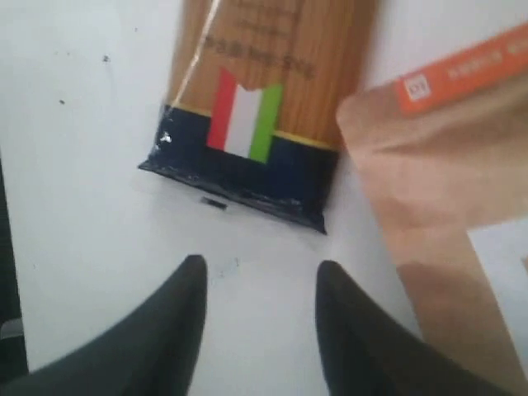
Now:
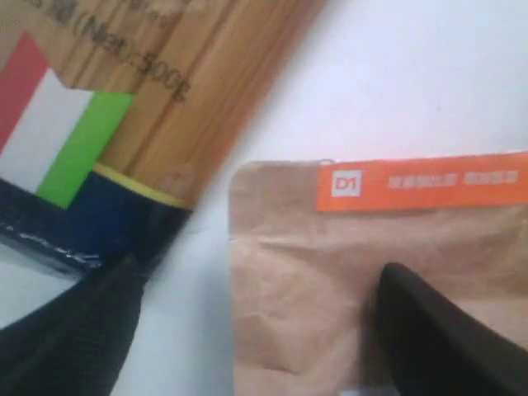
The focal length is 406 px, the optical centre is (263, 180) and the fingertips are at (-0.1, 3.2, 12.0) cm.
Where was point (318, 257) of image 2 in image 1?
[419, 148]
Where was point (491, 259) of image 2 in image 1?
out of view
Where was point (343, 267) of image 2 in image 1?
[439, 149]
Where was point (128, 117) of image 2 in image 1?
[284, 97]
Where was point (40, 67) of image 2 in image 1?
[233, 84]
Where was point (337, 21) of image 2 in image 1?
out of view
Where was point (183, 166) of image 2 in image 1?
[324, 120]
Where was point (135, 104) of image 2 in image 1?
[286, 88]
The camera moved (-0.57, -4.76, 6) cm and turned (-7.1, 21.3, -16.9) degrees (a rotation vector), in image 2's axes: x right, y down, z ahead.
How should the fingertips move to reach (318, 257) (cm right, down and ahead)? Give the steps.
Same point in image 1: (419, 148)
Lens distortion: small
With the camera's turn undone = (419, 148) rotated by (7.1, -21.3, 16.9) degrees = (273, 124)
Shift in y = 124 - 257 = -133 px
Pixels from centre = 124 - 180 = -56 px
Depth = (focal length * move down - pixels from centre * move ahead) / shift = (406 * (-4.76) - (-56) * 6) / (-133) = (-1932.56 - (-336)) / (-133) = -1596.56 / (-133) = 12.0 cm
Right of the camera = (x - centre x) * depth / focal length = (318 - 263) * 12.0 / 406 = 1.6 cm
Down from the camera = (y - centre y) * depth / focal length = (257 - 180) * 12.0 / 406 = 2.3 cm
Offset = (right, down, depth) - fingertips = (1.6, 2.3, 12.0) - (-0.1, 3.2, 12.0) = (1.7, -0.9, 0.0) cm
If I closed now, would that point be between the fingertips? yes
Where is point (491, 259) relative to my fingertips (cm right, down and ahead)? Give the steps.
Same point in image 1: out of view, so can't triangulate
Estimated depth: about 12.1 cm
Right of the camera = (x - centre x) * depth / focal length = (491 - 263) * 12.1 / 406 = 6.8 cm
Down from the camera = (y - centre y) * depth / focal length = (259 - 180) * 12.1 / 406 = 2.4 cm
Offset = (right, down, depth) - fingertips = (6.8, 2.4, 12.1) - (-0.1, 3.2, 12.0) = (6.9, -0.8, 0.1) cm
If I closed now, would that point be between the fingertips? no
